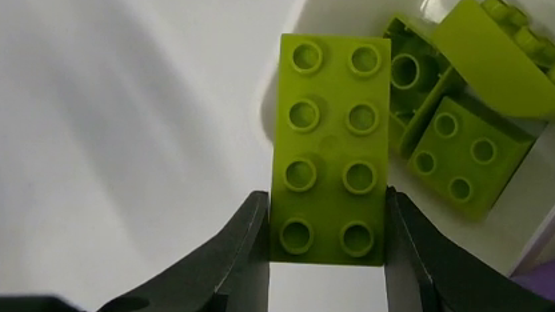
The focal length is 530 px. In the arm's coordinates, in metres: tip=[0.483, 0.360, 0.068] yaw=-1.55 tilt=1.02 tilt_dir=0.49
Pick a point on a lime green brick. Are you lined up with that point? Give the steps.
Lime green brick: pixel (331, 151)
Spot straight below the gripper: (329, 201)
Error right in the image ≈ 0.003 m
Error up in the image ≈ 0.015 m
Image right, in the arm's axes = (cos(yaw), sin(yaw)) = (cos(-1.55), sin(-1.55)) = (0.021, -1.000)
Image up, in the arm's axes = (-sin(yaw), cos(yaw)) = (1.000, 0.021)
Move = error right × image right + error up × image up = 0.003 × (0.021, -1.000) + 0.015 × (1.000, 0.021) = (0.015, -0.003) m
New position = tip + move = (0.483, 0.360) + (0.015, -0.003) = (0.498, 0.357) m
Distance to move = √(0.015² + (-0.003)²) = 0.015 m
Lined up (within 0.02 m)? 0.015 < 0.02, so yes
